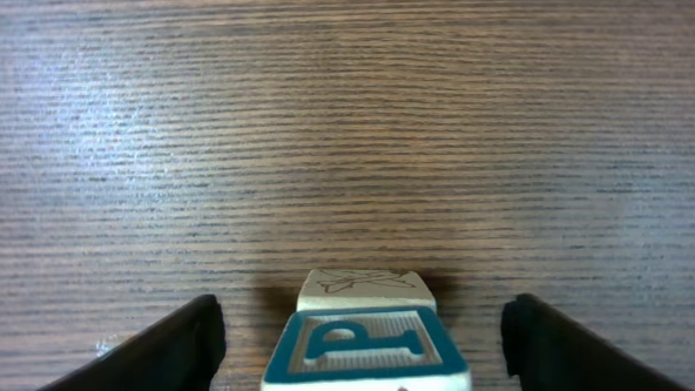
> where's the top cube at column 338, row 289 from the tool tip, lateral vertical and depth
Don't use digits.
Six millimetres left / ten millimetres up / two millimetres back
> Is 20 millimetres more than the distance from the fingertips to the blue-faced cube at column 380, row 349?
Nope
